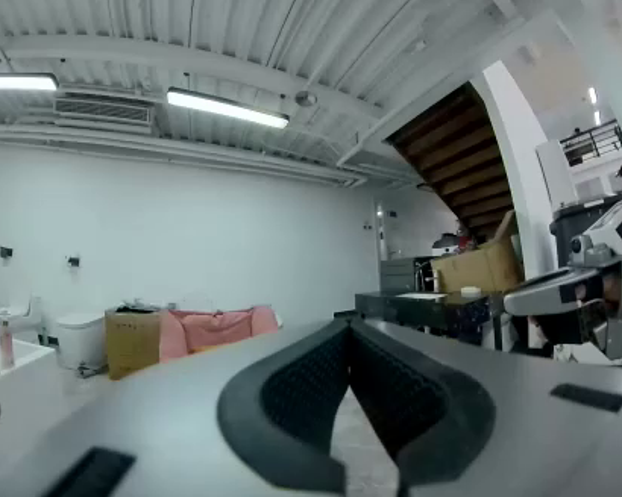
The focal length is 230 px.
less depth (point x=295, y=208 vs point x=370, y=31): point x=370, y=31
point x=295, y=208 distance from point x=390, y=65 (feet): 7.7
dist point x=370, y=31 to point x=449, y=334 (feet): 7.4
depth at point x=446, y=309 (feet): 3.7
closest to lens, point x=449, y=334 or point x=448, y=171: point x=449, y=334
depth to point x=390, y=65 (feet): 5.4
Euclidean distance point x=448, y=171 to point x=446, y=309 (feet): 7.5
